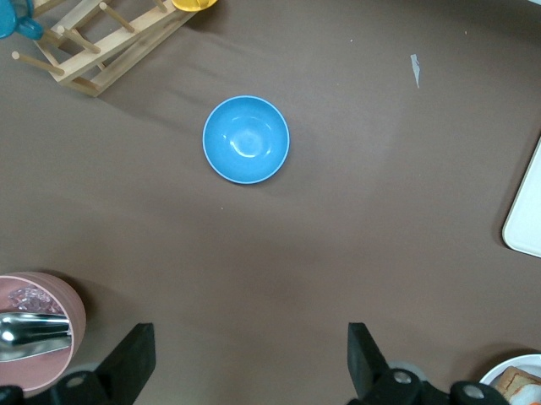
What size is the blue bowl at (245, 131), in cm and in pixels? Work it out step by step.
Real size ≈ 13.6 cm
Opposite edges: (245, 95), (245, 183)
Apparent size = 183 - 95 = 88 px
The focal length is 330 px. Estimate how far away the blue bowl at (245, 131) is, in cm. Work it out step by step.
Distance from the camera = focal length · real size / apparent size = 330 · 13.6 / 88 = 51.0 cm
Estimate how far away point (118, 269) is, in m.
0.593
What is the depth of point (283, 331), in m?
0.604
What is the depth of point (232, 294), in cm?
59.6
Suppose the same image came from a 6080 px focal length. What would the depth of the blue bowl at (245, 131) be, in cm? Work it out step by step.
Distance from the camera = focal length · real size / apparent size = 6080 · 13.6 / 88 = 939.6 cm
